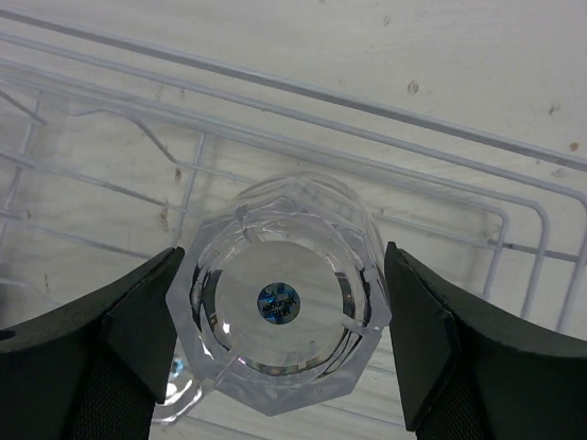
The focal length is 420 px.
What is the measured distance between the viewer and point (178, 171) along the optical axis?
0.274 metres

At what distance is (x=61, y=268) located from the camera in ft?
0.925

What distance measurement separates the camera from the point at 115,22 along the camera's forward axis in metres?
0.275

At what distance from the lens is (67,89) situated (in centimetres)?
27.8

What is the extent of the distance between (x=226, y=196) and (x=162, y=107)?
73 mm

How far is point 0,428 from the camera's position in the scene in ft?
0.205

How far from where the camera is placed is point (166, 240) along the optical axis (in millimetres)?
275

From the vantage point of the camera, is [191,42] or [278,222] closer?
[278,222]

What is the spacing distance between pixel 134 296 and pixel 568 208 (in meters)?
0.262

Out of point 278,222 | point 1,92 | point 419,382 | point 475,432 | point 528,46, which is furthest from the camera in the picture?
point 1,92

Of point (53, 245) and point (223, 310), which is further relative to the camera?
point (53, 245)

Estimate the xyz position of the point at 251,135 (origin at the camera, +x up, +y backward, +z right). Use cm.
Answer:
(5.5, -26.9, -2.7)

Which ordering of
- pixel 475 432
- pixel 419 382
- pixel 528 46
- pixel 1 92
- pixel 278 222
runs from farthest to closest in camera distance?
pixel 1 92 → pixel 528 46 → pixel 278 222 → pixel 419 382 → pixel 475 432

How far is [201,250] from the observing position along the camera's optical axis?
0.136 meters

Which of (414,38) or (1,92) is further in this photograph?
(1,92)

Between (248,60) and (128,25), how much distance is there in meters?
0.085

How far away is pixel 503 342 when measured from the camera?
0.215 ft

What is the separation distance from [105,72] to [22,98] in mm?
60

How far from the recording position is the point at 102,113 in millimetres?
277

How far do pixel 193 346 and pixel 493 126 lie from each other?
0.731ft

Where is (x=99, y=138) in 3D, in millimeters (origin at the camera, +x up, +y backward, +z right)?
(55, -277, -130)

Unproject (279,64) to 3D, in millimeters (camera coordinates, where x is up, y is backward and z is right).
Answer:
(101, -266, -9)

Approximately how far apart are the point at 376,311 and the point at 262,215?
48mm
